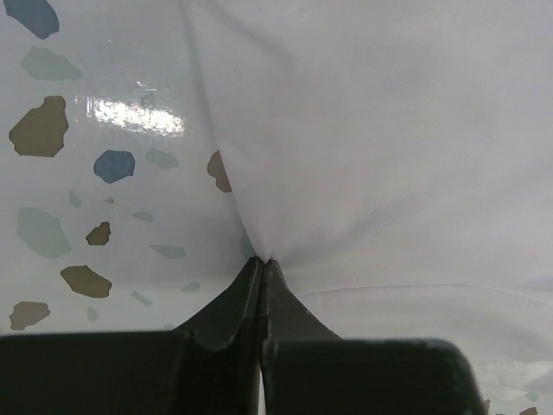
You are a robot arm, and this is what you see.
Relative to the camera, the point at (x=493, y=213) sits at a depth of 0.149 m.
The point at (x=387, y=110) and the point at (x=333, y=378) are 0.113 m apart.
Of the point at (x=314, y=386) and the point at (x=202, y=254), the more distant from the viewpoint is the point at (x=202, y=254).
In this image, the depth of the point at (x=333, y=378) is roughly 0.031 m.
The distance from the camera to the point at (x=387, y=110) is 0.125 m.
